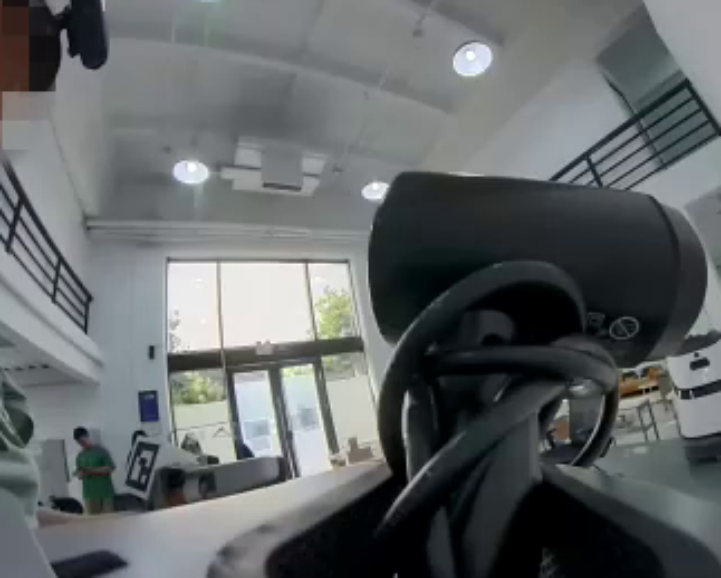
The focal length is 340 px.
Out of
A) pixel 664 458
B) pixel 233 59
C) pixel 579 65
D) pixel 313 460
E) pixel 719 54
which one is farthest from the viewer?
pixel 313 460

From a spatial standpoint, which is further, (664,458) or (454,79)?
(454,79)

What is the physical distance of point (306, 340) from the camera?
6.541 meters

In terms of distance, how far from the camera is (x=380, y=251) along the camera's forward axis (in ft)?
0.391

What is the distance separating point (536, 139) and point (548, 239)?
210.38 inches

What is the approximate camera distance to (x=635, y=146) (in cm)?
296.2

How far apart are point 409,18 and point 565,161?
300.4 cm

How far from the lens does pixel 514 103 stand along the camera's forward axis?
14.921 feet

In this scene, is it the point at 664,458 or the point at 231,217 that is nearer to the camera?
the point at 664,458

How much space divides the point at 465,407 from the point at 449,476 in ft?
0.067

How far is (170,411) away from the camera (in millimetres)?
5380

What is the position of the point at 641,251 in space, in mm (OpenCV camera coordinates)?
(98, -15, 92)

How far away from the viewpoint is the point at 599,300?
0.315 ft

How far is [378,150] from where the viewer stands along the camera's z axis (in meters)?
6.330

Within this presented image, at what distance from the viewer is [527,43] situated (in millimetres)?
4086

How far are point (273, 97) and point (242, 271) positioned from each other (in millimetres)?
3132

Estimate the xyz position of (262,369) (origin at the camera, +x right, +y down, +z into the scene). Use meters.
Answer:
(-1.784, 1.404, 6.135)
